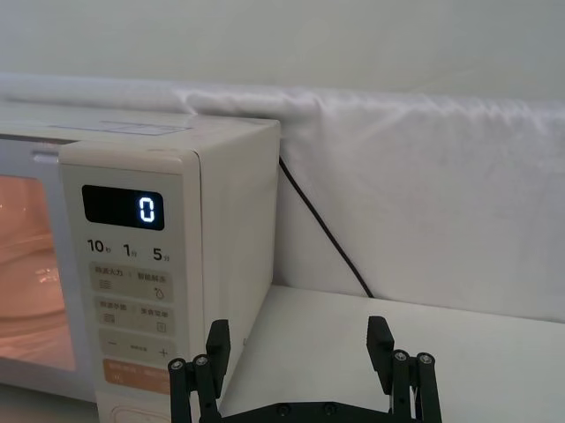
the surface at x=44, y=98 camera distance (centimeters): 52.0
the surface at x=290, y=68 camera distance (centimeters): 55.9
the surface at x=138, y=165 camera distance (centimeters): 19.8
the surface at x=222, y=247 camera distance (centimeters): 27.4
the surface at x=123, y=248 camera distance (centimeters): 21.8
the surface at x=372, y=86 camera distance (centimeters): 54.8
